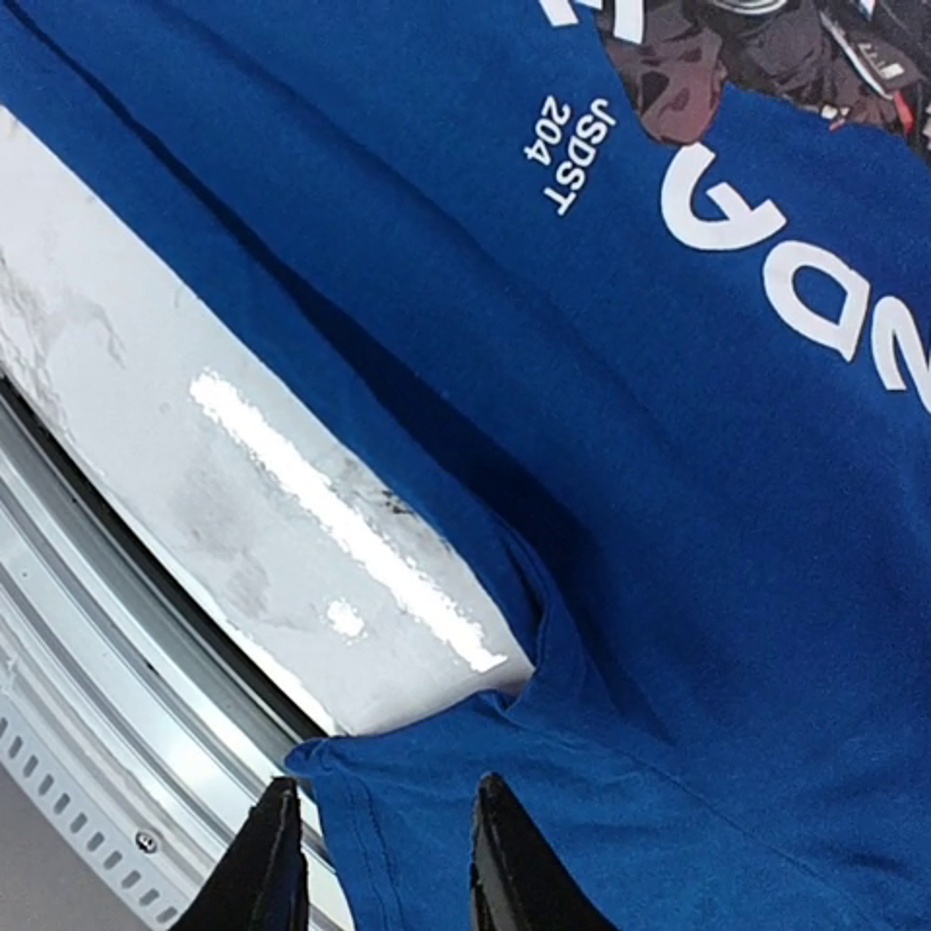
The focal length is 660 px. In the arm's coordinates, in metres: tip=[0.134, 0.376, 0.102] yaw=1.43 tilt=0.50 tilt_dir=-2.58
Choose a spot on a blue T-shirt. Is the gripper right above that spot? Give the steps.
Blue T-shirt: pixel (627, 280)
Going straight down, the gripper lands at: (478, 652)
Offset right in the picture ≈ 0.038 m
Offset up in the picture ≈ 0.090 m
Picture right, in the arm's axes = (cos(yaw), sin(yaw)) = (cos(1.43), sin(1.43)) = (0.140, 0.990)
Picture up, in the arm's axes = (-sin(yaw), cos(yaw)) = (-0.990, 0.140)
Move = offset right * picture right + offset up * picture up = 0.038 * (0.140, 0.990) + 0.090 * (-0.990, 0.140) = (-0.084, 0.050) m
New position = tip + move = (0.134, 0.376) + (-0.084, 0.050) = (0.050, 0.426) m
Length of the move = sqrt((-0.084)^2 + 0.050^2) = 0.098 m
Lined up (within 0.02 m)? 0.098 >= 0.02, so no
